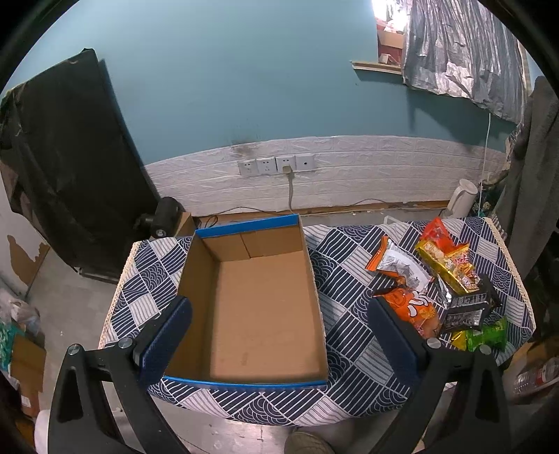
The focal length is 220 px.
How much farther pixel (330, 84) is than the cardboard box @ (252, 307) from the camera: 23 cm.
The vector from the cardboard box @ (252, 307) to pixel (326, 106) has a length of 76 cm.
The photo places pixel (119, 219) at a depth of 79 cm.
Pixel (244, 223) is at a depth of 43 cm.
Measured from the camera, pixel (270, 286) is 45 cm away.
